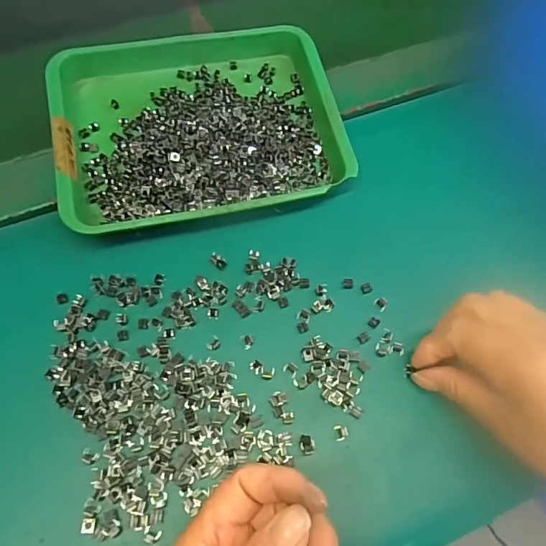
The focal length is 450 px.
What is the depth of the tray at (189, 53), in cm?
34.9
